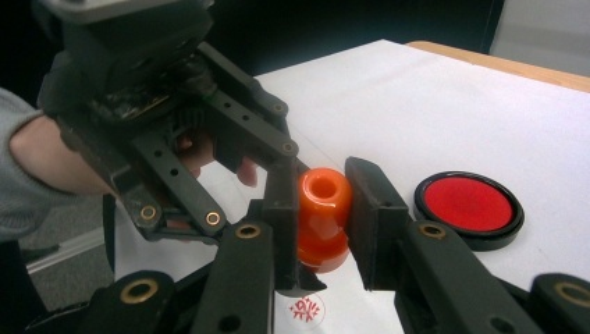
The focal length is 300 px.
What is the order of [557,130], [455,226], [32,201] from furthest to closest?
[557,130]
[455,226]
[32,201]

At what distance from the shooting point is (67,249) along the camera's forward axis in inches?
46.29

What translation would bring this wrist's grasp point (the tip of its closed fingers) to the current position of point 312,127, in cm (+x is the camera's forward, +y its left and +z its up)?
(23.7, -1.2, 5.2)

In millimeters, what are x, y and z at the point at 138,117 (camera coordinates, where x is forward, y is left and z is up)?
(116, 60, 19)

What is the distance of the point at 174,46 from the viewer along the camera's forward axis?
0.106 m

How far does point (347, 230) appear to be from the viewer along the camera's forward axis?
90 mm

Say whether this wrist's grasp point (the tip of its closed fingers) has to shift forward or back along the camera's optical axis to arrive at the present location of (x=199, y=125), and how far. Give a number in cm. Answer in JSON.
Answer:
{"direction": "forward", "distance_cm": 3.2}

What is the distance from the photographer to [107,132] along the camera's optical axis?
11.4cm

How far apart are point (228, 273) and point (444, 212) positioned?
19.6 centimetres

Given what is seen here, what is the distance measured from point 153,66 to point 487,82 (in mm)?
417

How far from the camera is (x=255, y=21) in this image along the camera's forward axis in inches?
24.65

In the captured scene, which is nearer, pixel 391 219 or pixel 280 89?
pixel 391 219

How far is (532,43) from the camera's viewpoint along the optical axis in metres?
1.404

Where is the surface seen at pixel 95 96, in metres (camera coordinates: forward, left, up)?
(0.112, 0.075, 0.026)

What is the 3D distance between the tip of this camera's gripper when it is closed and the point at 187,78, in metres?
0.071

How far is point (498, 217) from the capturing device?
0.201 metres

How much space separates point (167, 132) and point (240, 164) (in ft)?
0.140

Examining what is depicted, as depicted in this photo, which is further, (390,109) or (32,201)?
(390,109)

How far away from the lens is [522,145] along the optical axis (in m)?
0.279

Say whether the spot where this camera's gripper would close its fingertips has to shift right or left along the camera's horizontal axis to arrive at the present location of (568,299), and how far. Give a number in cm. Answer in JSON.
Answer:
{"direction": "right", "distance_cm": 3.6}

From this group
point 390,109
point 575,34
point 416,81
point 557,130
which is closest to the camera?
point 557,130

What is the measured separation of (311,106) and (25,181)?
29.9 centimetres

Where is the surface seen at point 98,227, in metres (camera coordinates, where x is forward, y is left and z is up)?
(1.258, 0.822, -0.256)

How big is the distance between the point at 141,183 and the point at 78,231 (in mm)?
1443

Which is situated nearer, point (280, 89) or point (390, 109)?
point (390, 109)

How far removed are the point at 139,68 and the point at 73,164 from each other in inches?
2.85

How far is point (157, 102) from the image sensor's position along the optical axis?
0.394 ft
